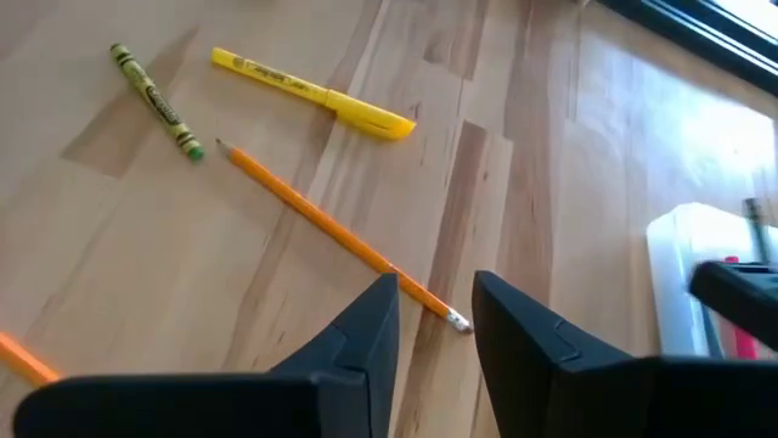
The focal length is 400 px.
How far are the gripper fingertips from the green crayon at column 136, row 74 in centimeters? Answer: 21.9 cm
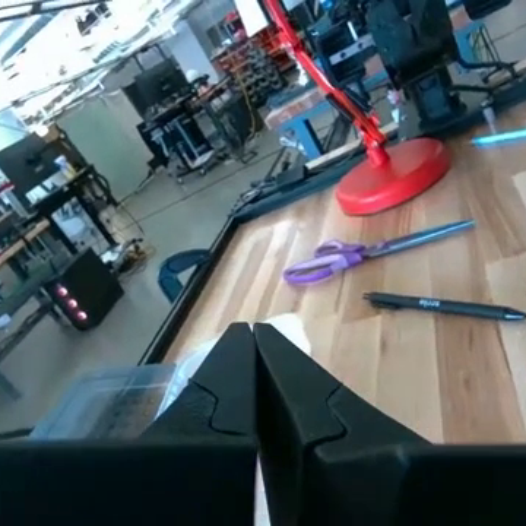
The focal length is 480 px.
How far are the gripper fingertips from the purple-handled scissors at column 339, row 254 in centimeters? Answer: 43.8 cm
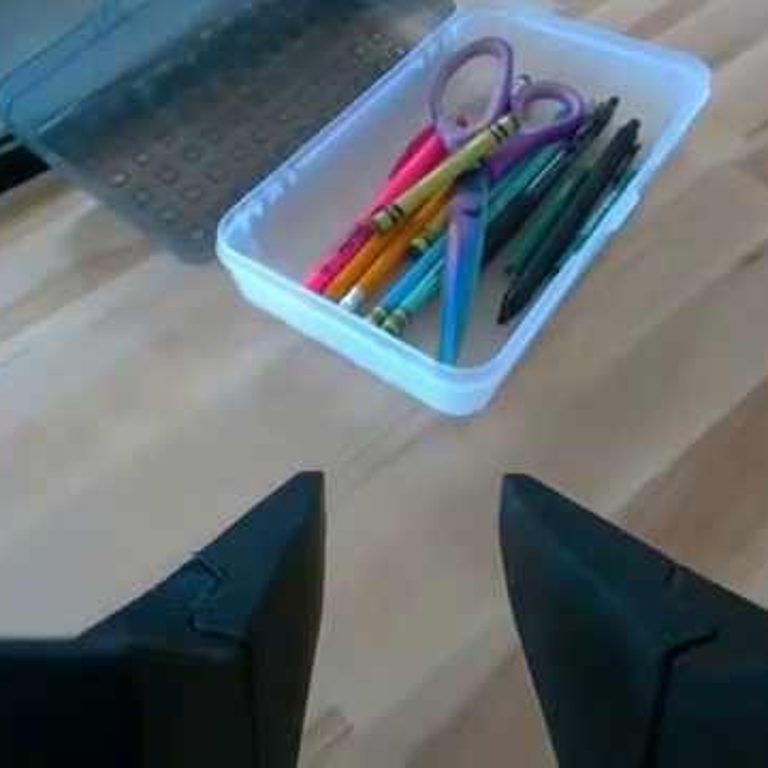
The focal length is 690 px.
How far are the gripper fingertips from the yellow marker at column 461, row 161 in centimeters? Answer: 24.6 cm
